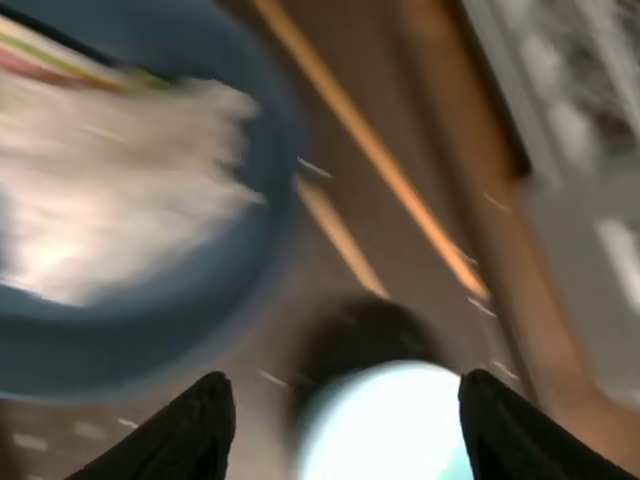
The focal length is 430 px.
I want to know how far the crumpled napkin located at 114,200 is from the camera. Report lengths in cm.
That's 22.0 centimeters.
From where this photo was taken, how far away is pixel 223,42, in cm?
22.1 centimeters, roughly.
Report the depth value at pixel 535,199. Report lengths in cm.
27.2 centimeters or so.
